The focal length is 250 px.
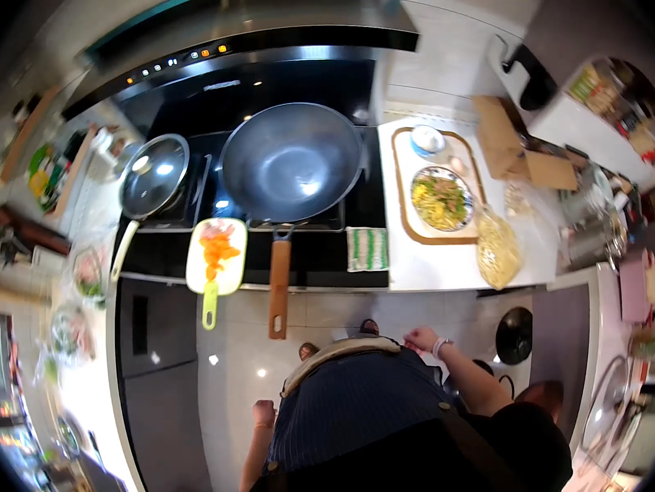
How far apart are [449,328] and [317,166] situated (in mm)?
1210

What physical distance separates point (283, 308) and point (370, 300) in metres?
0.962

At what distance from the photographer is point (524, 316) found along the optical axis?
3.960 ft

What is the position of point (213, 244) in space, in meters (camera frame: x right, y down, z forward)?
(-0.298, -0.004, 0.615)

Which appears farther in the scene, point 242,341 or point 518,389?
point 242,341

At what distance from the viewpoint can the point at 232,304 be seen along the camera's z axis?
1361 mm

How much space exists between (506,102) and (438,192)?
0.405 meters

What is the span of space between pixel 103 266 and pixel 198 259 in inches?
17.12

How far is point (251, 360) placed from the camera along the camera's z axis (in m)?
1.343

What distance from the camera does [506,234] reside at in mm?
583

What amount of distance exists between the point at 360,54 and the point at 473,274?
0.753m

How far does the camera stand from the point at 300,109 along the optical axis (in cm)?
53.8

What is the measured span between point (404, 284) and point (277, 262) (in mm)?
324

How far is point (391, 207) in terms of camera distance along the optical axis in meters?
0.658

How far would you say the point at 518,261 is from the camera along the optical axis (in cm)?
57.2

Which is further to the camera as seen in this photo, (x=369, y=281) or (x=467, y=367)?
(x=369, y=281)

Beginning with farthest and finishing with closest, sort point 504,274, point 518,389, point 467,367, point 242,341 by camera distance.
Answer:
point 242,341 → point 518,389 → point 504,274 → point 467,367

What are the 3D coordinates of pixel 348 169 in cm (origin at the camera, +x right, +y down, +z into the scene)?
(4.9, -18.3, 58.2)

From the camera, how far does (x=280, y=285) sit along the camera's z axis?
43.9cm

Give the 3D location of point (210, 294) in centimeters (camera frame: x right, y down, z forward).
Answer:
(-30.0, 12.4, 59.3)

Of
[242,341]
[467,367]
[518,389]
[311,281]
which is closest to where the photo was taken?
[467,367]

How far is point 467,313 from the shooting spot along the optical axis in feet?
4.192
